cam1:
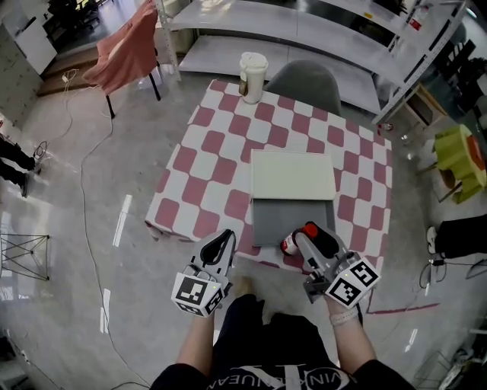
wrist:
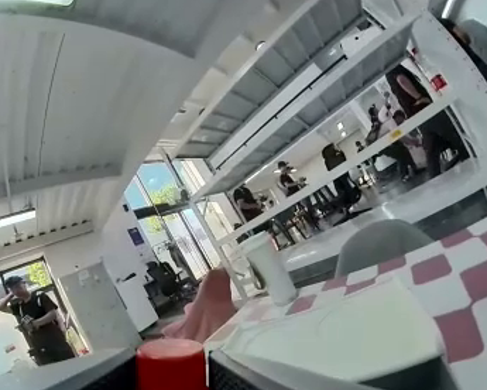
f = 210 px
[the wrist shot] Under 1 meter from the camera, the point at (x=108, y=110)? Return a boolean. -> False
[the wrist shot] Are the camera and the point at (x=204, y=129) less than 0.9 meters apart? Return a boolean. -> False
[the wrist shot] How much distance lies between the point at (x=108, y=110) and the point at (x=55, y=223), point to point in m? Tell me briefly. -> About 2.60 meters.
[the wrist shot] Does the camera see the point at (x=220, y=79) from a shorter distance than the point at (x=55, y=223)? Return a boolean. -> False
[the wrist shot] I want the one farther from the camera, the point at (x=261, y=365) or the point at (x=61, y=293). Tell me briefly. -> Farther: the point at (x=61, y=293)
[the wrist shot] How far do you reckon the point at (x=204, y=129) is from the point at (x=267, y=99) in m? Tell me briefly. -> Looks like 0.65 meters.
